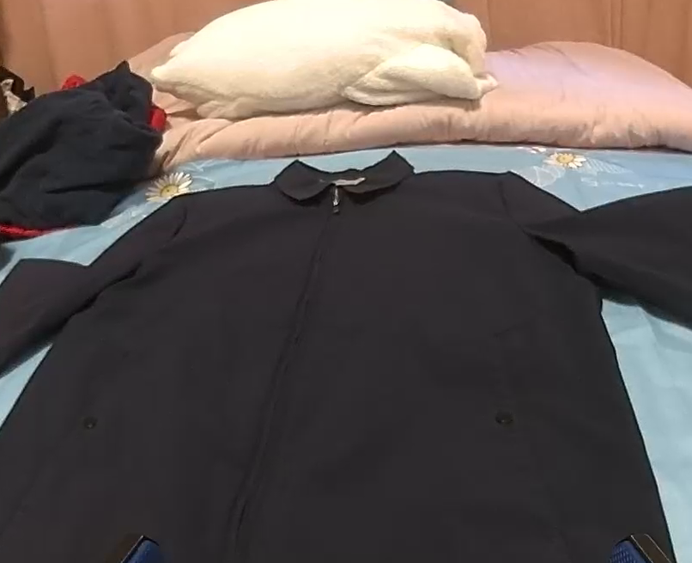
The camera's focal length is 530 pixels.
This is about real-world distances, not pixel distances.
Input: Determine the distance from pixel column 631, row 371 to pixel column 337, row 33.
Output: 63.4 cm
Input: Pixel column 302, row 284 — depth?
Output: 44.9 cm
Input: Tell me how far into the scene pixel column 64, row 532 sits, measured from the camera.
Output: 26.3 cm
Input: How far is it from pixel column 302, row 284 over to pixel column 343, row 61?
Output: 43.2 cm
